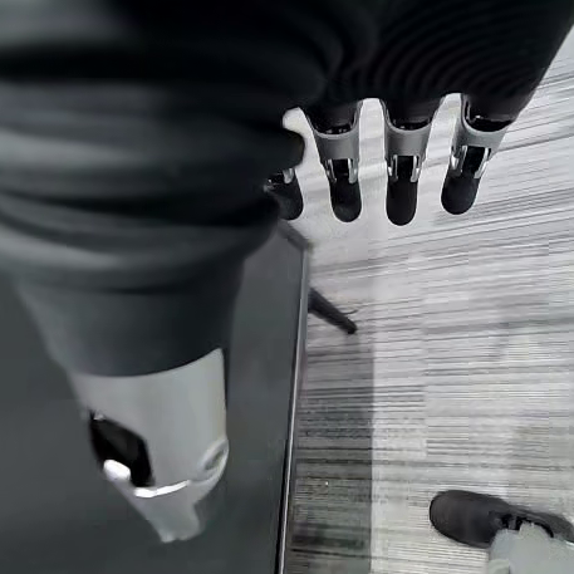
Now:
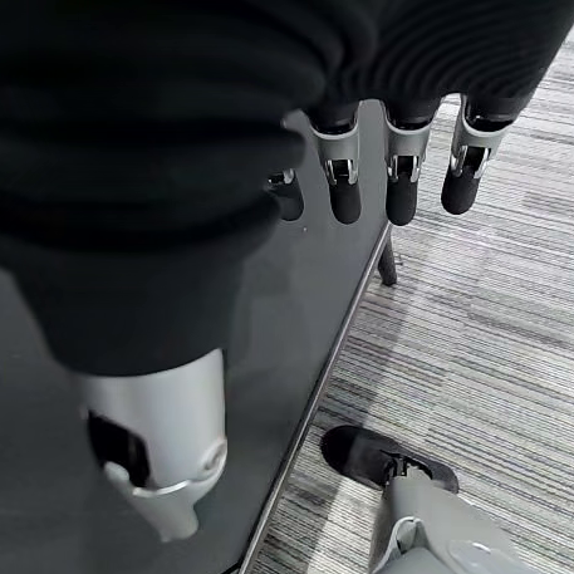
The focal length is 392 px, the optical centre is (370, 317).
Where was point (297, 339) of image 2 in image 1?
[251, 413]
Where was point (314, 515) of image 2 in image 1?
[359, 555]
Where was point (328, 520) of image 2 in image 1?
[372, 558]
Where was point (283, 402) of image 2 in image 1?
[261, 465]
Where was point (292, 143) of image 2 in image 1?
on the gripper
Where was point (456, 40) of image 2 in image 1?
on the gripper
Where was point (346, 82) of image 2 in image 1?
on the gripper
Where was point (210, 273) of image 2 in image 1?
on the gripper
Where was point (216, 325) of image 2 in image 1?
on the gripper
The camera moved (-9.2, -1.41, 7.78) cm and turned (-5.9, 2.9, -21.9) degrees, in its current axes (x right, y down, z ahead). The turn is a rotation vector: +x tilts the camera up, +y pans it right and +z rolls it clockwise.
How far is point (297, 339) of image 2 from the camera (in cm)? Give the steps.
In image 1: (251, 413)
Lens distortion: small
With the camera's turn undone = (251, 413) rotated by (5.9, -2.9, 21.9) degrees = (211, 319)
Disparity in x = 211 - 297 = -86 px
Pixels from centre = 211 - 370 = -159 px
Depth = (focal length * move right - pixels from centre * move ahead) / disparity = (392 * (-9.2) - (-159) * 7.78) / (-86) = (-3606.4 - (-1237.02)) / (-86) = -2369.38 / (-86) = 27.6 cm
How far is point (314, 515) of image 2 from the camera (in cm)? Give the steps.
In image 1: (359, 555)
Lens distortion: small
With the camera's turn undone = (359, 555) rotated by (5.9, -2.9, 21.9) degrees = (264, 482)
Disparity in x = 264 - 314 = -50 px
Pixels from centre = 264 - 370 = -106 px
Depth = (focal length * move right - pixels from centre * move ahead) / disparity = (392 * (-9.2) - (-106) * 7.78) / (-50) = (-3606.4 - (-824.68)) / (-50) = -2781.72 / (-50) = 55.6 cm
